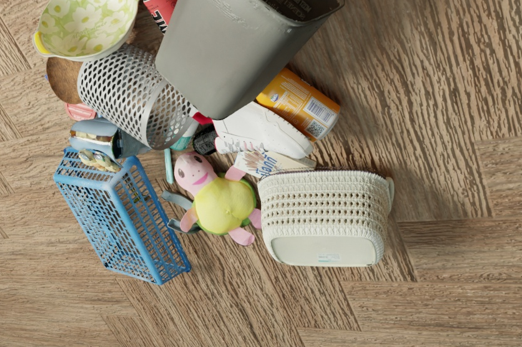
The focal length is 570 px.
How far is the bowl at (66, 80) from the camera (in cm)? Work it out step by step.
Edges: (65, 58), (65, 102)
Physical size ≈ 8.7 cm
Size in the image = 102 − 58 = 44 px
Distance = focal length × physical size ÷ size in the image = 570 × 8.7 ÷ 44 = 112.7 cm
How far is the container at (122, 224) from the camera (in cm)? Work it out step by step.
Edges: (70, 147), (136, 278)
Physical size ≈ 35.0 cm
Size in the image = √((136 − 70)² + (278 − 147)²) = 147 px
Distance = focal length × physical size ÷ size in the image = 570 × 35.0 ÷ 147 = 135.7 cm
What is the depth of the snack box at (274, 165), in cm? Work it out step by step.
Edges: (232, 165), (316, 165)
Physical size ≈ 16.5 cm
Size in the image = 316 − 232 = 84 px
Distance = focal length × physical size ÷ size in the image = 570 × 16.5 ÷ 84 = 112.0 cm
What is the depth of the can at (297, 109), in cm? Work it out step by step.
Edges: (269, 83), (332, 128)
Physical size ≈ 13.5 cm
Size in the image = √((332 − 269)² + (128 − 83)²) = 77 px
Distance = focal length × physical size ÷ size in the image = 570 × 13.5 ÷ 77 = 99.9 cm
